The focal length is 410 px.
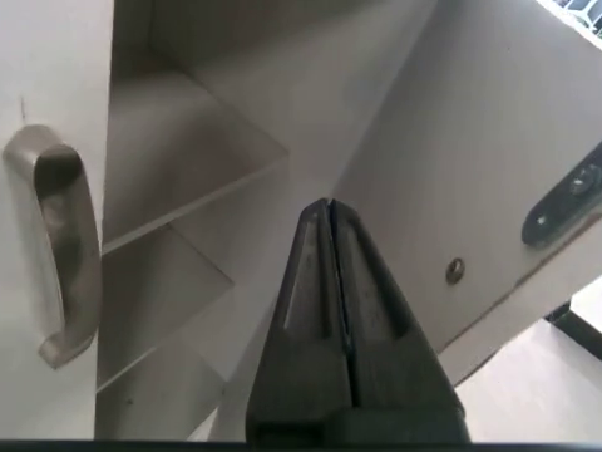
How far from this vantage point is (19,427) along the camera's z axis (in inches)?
7.61

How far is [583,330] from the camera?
124.9 cm

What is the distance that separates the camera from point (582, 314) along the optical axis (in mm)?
1264

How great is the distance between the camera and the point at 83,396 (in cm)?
22.4
